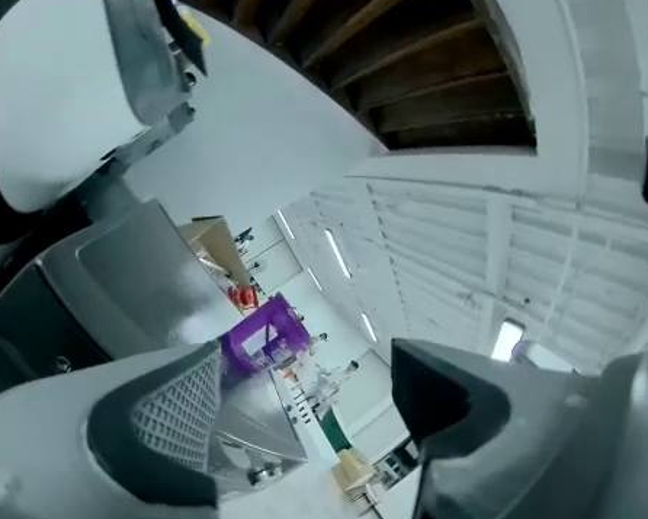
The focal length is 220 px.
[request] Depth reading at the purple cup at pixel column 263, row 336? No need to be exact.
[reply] 0.5 meters
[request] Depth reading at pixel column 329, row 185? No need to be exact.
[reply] 3.6 meters
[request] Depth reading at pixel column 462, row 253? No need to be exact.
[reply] 2.1 meters
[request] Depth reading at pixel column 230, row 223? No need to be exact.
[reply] 1.6 meters
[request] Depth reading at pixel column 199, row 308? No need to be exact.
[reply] 0.5 meters
